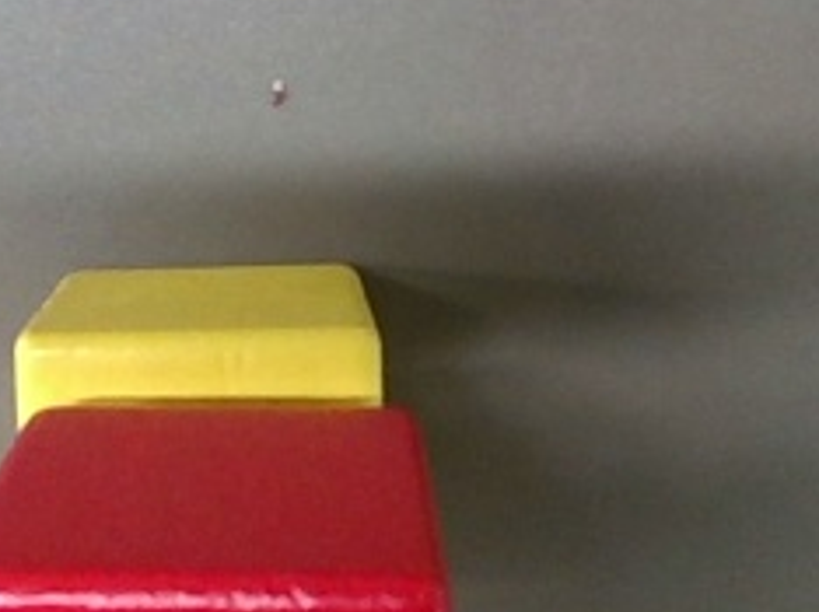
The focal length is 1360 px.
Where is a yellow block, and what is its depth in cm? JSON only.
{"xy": [127, 333], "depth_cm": 18.6}
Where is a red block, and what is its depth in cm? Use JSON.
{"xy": [190, 603], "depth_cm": 12.8}
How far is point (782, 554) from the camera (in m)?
0.24
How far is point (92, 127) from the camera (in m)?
0.23
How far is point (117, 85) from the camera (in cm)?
22.4
